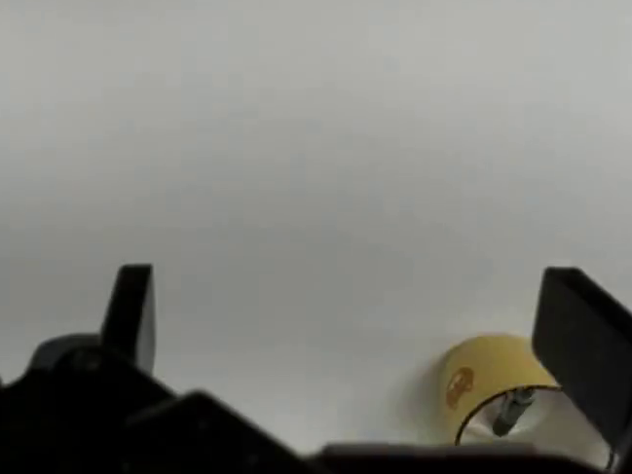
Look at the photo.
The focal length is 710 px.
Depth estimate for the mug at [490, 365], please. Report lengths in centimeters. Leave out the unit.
49.9
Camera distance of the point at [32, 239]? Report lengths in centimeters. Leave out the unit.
50.0
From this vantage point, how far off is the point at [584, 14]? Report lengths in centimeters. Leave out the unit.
46.7
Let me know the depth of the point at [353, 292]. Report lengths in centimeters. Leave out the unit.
52.8
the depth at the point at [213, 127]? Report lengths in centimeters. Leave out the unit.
47.8
